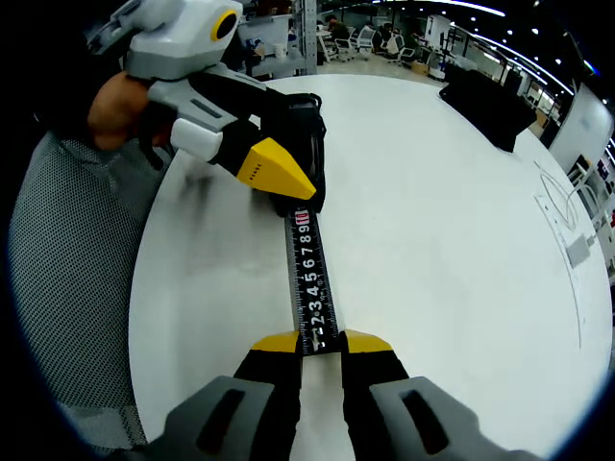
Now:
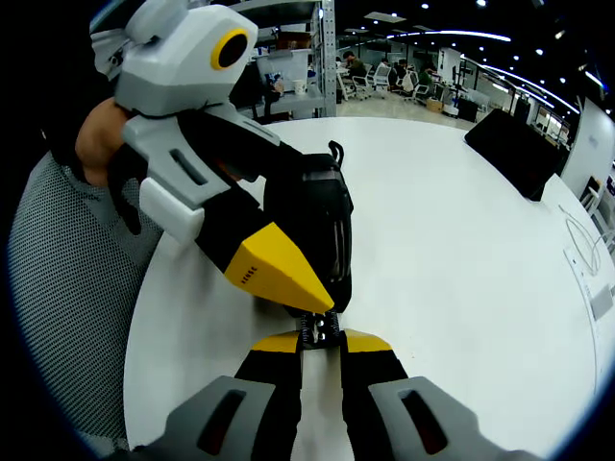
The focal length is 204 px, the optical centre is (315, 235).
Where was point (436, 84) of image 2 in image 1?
[423, 48]
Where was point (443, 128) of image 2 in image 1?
[420, 85]
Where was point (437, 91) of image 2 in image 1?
[423, 55]
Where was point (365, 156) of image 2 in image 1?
[342, 105]
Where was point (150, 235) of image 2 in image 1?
[149, 187]
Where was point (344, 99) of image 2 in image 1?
[326, 61]
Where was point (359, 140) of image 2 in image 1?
[339, 95]
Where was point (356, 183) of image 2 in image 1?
[334, 125]
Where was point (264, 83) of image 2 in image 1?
[245, 48]
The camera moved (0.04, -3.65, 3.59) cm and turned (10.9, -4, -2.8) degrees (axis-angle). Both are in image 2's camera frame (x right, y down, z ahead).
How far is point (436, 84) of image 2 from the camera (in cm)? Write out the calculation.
Match in image 1: (423, 48)
Lens distortion: too large to triangulate
Depth by eye: about 306.0 cm
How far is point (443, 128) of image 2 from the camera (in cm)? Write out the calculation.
Match in image 1: (420, 85)
Lens distortion: too large to triangulate
Depth by eye: about 40.8 cm
